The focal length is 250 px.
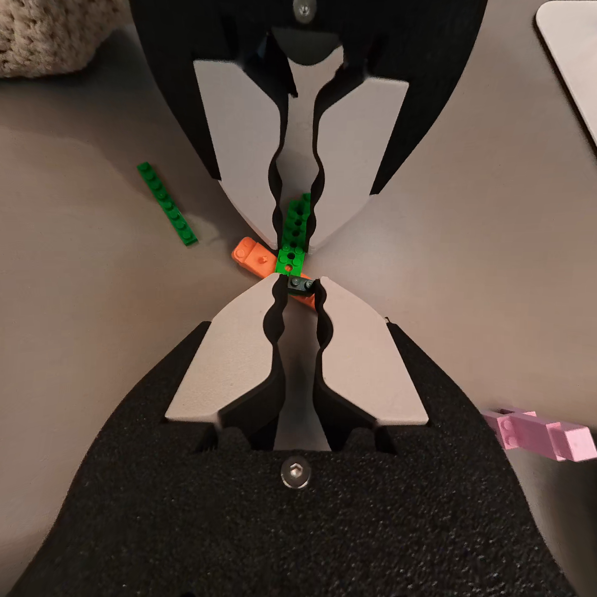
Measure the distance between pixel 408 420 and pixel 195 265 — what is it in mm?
142

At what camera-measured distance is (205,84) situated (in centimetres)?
8.0

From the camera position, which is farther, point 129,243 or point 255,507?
point 129,243

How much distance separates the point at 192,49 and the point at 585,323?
0.263 meters

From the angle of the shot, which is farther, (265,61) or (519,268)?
(519,268)

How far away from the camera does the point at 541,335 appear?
0.547 ft

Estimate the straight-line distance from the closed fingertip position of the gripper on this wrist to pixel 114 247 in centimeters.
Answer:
11.7

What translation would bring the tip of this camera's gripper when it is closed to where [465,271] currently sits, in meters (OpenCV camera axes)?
(0.115, -0.009, 0.029)

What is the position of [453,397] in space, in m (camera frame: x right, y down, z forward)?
(0.042, 0.027, 0.068)

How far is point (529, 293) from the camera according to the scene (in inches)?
6.81

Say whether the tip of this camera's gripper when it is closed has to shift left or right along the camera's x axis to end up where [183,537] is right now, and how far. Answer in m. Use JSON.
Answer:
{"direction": "left", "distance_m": 0.019}

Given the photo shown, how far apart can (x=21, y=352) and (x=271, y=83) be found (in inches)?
7.22

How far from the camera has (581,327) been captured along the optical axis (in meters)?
0.171

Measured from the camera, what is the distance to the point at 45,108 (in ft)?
0.562

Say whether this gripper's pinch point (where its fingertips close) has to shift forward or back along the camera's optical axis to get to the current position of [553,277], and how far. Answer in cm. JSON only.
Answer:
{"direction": "forward", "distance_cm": 3.4}

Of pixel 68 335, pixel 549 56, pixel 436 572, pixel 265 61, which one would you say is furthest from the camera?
pixel 549 56

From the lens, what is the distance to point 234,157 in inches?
3.91

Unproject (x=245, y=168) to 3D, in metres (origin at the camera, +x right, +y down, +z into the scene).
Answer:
(-0.022, -0.054, 0.103)

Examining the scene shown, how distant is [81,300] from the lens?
0.146 m

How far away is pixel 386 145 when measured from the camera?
0.301 feet

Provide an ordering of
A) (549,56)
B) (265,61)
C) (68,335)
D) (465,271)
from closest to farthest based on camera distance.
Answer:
(265,61)
(68,335)
(465,271)
(549,56)

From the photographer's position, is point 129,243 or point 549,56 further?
point 549,56

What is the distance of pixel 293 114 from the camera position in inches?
7.44

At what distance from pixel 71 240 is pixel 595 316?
348 mm

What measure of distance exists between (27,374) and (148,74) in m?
0.216

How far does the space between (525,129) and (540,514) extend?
0.274 metres

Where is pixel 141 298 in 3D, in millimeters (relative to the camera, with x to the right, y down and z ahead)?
(-94, 0, 150)
